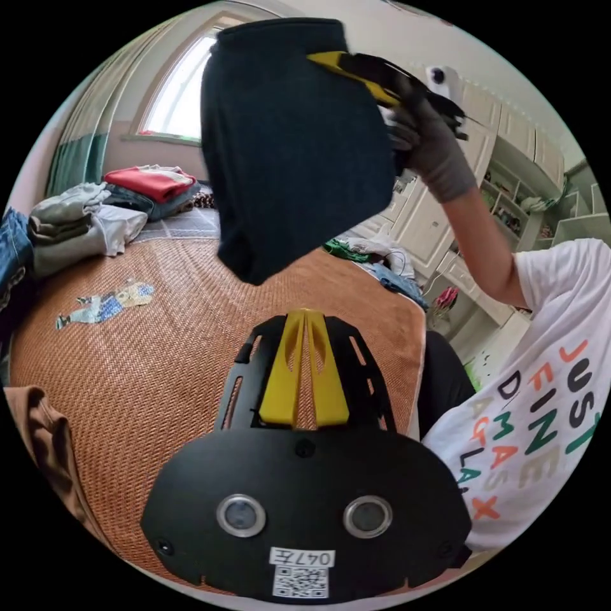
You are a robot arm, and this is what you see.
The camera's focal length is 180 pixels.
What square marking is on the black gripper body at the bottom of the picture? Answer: A QR code
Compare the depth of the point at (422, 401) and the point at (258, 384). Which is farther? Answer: point at (422, 401)
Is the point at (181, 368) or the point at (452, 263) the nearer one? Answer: point at (181, 368)
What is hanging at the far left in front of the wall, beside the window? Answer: A curtain
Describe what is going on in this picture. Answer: A person wearing a grey glove uses a yellow-tipped gripper to hold up a dark folded garment over a bed, with piles of clothes around and another gripper in the foreground.
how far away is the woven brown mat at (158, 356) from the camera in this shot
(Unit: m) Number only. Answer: 0.190
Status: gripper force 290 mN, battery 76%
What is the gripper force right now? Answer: 290 mN
